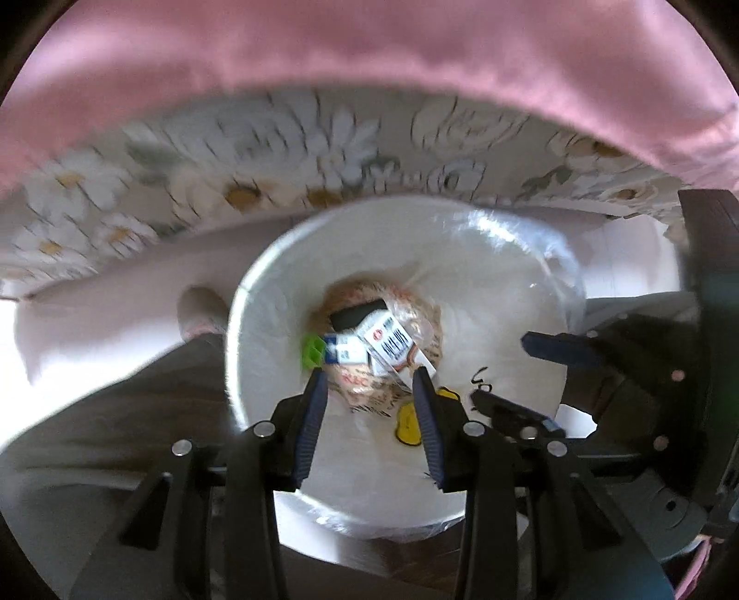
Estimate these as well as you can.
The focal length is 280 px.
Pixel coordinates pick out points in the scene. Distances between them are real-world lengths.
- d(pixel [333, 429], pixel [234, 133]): 0.275 m.
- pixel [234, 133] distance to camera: 0.092 m.
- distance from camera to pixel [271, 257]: 0.158 m.
